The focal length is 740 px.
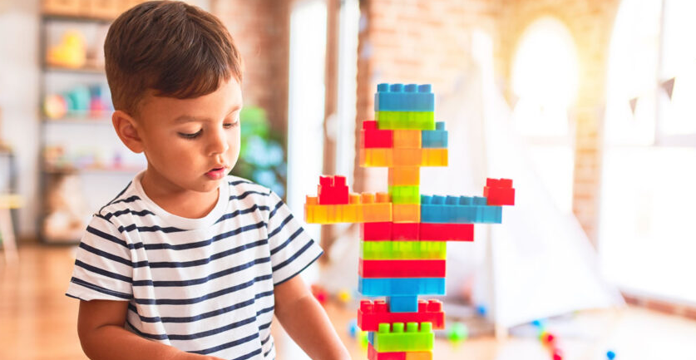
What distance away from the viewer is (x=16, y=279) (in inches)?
180

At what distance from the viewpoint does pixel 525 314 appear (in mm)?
3280

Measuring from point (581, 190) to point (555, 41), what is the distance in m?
1.01

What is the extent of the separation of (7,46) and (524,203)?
502 centimetres

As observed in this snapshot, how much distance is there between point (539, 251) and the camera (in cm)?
343

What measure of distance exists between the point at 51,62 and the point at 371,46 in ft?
9.85

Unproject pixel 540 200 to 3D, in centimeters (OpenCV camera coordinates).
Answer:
(93, 10, 354)

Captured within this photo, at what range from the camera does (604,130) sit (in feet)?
14.0

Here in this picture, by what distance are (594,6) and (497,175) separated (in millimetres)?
1527

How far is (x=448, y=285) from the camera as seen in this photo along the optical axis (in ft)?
12.5

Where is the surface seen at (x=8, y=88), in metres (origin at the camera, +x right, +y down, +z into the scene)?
(-2.98, -0.80, 6.52)

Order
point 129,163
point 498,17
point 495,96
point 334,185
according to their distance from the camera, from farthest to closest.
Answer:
point 129,163, point 498,17, point 495,96, point 334,185

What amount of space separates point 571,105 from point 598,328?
1.61m

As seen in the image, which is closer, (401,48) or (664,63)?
(664,63)

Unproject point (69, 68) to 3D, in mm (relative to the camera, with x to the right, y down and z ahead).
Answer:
(-2385, -954, 6359)

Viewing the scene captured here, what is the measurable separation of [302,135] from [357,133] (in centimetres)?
162

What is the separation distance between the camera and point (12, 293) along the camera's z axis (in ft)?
13.5

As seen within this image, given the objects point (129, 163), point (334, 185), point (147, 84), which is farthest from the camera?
point (129, 163)

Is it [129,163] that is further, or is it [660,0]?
[129,163]

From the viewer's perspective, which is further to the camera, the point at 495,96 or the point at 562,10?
the point at 562,10

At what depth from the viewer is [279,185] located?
6962mm

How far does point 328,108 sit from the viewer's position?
236 inches

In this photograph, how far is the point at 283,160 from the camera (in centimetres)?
702
